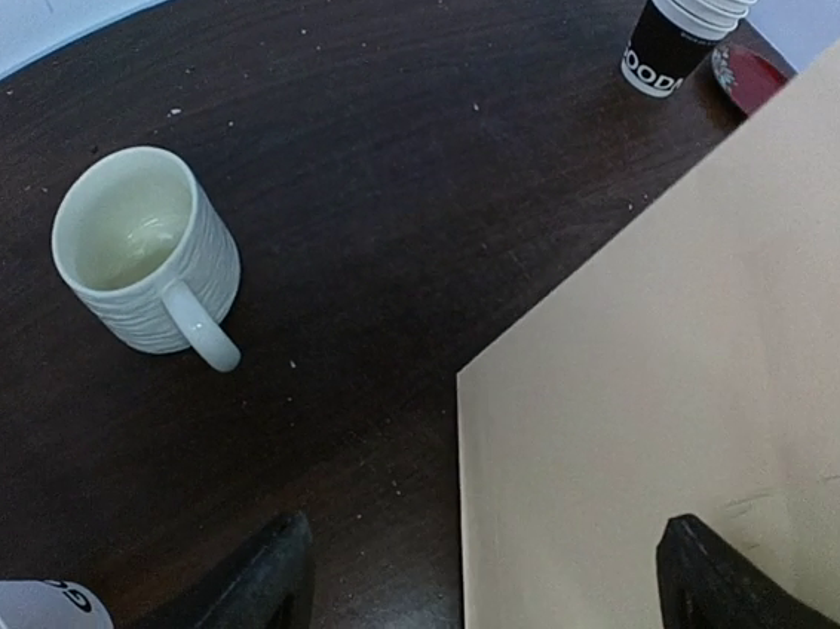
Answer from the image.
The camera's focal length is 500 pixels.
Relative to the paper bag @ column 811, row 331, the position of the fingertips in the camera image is lower.
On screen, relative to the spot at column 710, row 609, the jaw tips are higher.
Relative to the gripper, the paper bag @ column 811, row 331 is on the right.
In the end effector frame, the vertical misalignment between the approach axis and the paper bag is 39mm up.
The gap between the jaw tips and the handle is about 188mm.
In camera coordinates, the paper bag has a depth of 94mm.
